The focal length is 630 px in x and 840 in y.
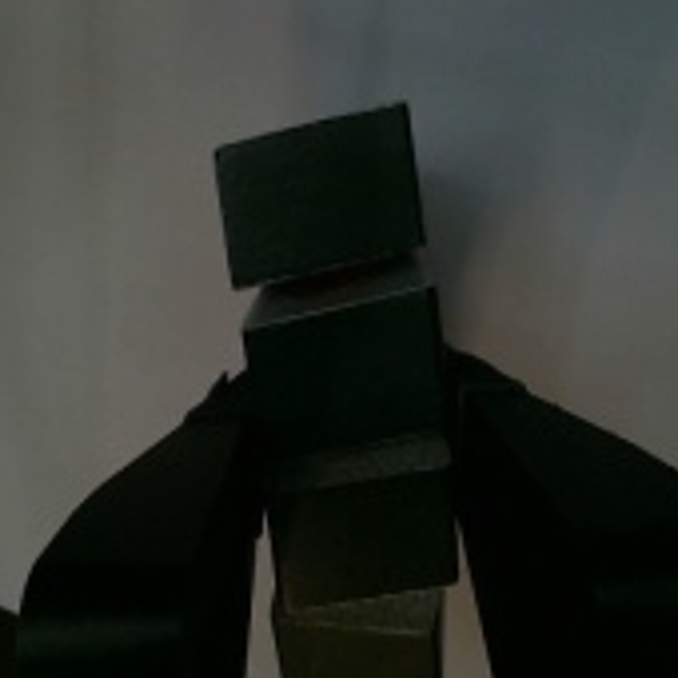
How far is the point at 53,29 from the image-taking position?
0.202m

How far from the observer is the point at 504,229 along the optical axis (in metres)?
0.179

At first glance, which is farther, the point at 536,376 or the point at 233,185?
the point at 536,376

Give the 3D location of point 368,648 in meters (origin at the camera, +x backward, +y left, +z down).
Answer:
(-0.117, -0.005, 0.043)

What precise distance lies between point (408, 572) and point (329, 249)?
0.045 meters

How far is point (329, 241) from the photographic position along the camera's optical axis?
112 millimetres

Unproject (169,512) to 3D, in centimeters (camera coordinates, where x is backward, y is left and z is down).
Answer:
(-8.3, 2.3, 1.7)

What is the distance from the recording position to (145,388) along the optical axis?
0.226 meters

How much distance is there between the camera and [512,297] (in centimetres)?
18.3

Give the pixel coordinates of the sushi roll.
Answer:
[337,281]

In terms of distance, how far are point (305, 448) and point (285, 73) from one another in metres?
0.105

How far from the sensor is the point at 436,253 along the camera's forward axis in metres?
0.186

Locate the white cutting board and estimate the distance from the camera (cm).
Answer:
[624, 121], 16.4 cm

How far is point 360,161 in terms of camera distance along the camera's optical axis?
4.32 inches

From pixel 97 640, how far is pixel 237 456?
0.033m

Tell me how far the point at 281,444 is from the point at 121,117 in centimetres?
13.1

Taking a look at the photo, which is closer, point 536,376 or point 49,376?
point 536,376

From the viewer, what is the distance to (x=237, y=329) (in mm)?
210

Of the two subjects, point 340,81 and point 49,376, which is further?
point 49,376
